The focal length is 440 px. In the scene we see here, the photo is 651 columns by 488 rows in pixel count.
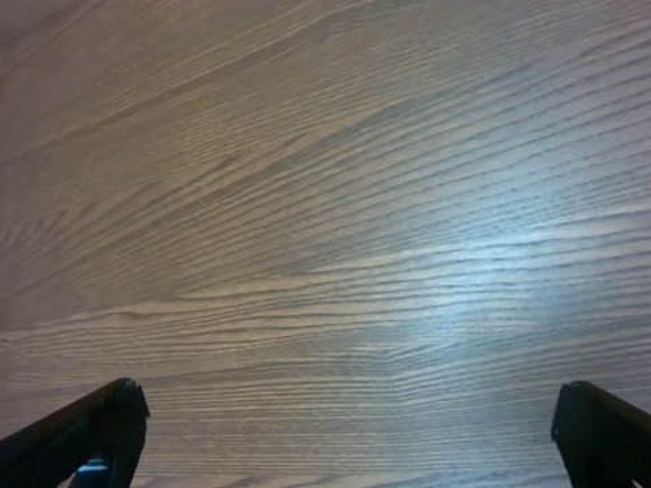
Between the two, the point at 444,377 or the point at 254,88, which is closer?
the point at 444,377

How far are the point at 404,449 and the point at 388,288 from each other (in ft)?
0.40

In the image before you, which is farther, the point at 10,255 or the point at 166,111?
the point at 10,255

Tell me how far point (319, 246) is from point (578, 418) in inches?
11.63

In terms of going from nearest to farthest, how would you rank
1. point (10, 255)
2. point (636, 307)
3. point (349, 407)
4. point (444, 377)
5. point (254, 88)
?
1. point (636, 307)
2. point (444, 377)
3. point (349, 407)
4. point (254, 88)
5. point (10, 255)

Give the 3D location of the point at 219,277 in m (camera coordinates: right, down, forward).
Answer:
(-0.098, 0.031, 0.413)

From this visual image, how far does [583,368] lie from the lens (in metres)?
0.28

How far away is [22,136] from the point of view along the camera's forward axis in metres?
0.56

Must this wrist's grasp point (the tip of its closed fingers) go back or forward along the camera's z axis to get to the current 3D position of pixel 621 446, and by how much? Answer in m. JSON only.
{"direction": "back", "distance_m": 0.024}

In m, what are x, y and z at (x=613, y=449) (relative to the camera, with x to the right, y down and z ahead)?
(0.050, 0.036, 0.073)

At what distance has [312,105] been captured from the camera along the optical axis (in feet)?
1.28

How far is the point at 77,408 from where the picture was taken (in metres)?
0.08

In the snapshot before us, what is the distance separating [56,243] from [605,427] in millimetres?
565

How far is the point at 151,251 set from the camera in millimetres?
451

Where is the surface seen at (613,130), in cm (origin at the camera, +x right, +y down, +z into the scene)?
(19.7, -7.7, 28.7)

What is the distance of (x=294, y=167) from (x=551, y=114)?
0.683 ft

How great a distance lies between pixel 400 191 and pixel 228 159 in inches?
6.84

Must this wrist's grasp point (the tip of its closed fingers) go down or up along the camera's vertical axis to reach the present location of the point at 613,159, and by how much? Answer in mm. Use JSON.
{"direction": "up", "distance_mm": 92}

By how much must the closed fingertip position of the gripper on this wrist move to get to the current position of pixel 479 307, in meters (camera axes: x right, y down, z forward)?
(0.107, 0.011, 0.218)

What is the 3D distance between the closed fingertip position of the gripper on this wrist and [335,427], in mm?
279

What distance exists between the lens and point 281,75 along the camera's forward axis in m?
0.41

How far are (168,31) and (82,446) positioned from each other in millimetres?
491

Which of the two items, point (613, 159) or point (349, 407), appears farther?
point (349, 407)

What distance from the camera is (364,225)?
0.36 m

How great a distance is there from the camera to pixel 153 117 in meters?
0.47

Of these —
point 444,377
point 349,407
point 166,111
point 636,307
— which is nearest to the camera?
point 636,307

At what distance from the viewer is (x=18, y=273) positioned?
53.5cm
